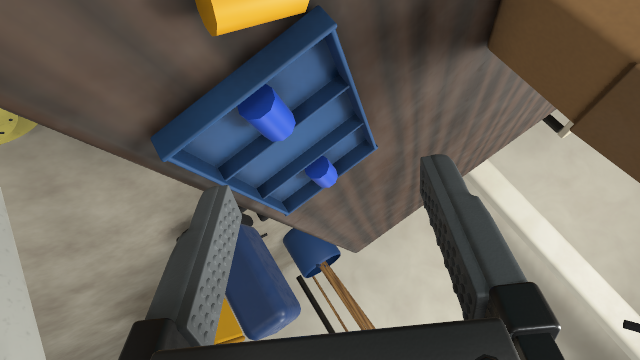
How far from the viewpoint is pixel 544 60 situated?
338 mm

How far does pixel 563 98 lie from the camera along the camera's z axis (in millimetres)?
349

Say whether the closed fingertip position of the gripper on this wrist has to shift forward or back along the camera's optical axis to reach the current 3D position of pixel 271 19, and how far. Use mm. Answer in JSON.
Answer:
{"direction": "forward", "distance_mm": 47}

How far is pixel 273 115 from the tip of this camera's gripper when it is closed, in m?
0.117

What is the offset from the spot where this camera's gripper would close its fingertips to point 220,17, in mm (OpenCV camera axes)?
(-47, -77, 29)

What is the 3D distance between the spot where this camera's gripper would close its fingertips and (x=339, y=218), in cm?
53.3

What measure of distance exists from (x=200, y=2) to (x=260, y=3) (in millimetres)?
29

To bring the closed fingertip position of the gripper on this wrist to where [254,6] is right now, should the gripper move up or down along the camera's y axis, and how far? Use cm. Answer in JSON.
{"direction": "up", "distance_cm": 8.5}

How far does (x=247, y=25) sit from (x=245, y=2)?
12 millimetres

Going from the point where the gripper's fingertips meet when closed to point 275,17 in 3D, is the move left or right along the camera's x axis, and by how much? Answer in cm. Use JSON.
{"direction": "left", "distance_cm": 2.5}

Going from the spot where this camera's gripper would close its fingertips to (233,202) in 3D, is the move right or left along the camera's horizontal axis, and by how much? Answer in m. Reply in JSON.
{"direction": "left", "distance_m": 0.034}

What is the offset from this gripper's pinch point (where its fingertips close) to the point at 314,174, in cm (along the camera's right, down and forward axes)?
(-0.8, -0.9, 23.7)

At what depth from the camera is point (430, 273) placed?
3738mm

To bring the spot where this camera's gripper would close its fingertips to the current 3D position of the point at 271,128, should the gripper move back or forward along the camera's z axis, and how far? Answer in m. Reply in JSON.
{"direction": "forward", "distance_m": 0.113}

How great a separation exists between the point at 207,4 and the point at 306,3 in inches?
1.97

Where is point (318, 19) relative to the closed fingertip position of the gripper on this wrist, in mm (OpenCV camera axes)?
(-3, -102, 86)

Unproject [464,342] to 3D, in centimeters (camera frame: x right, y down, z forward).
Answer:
(2.6, 2.9, 6.2)

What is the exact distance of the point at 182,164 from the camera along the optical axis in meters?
0.236

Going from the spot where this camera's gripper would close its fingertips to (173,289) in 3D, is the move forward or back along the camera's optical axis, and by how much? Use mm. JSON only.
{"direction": "back", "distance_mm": 36}

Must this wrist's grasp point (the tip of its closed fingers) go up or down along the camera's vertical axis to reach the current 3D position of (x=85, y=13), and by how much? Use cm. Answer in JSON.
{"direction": "up", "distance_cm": 7.6}
